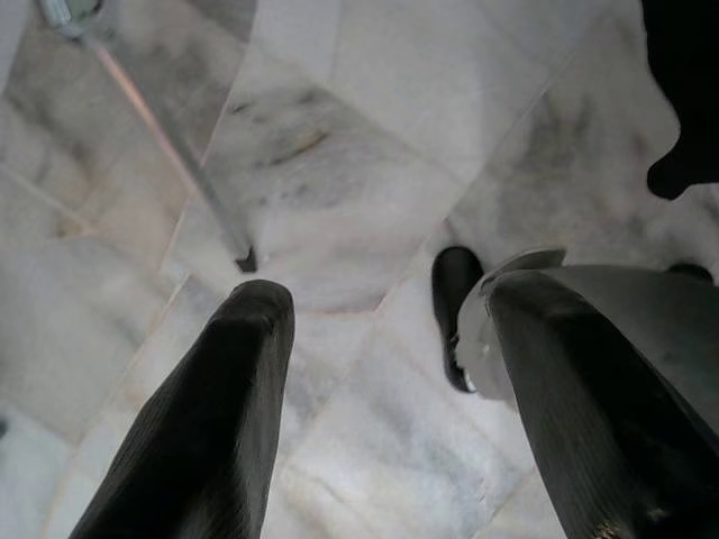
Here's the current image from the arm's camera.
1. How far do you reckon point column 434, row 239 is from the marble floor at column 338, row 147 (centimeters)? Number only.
18.1
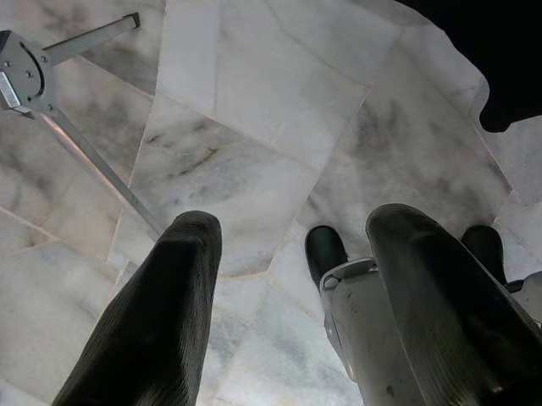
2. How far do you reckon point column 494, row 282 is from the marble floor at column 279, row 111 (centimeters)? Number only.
61.5
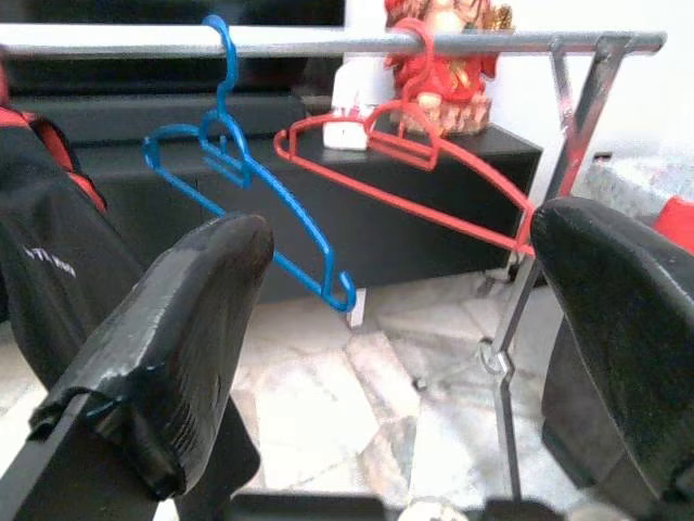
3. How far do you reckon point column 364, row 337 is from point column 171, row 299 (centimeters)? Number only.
121.8
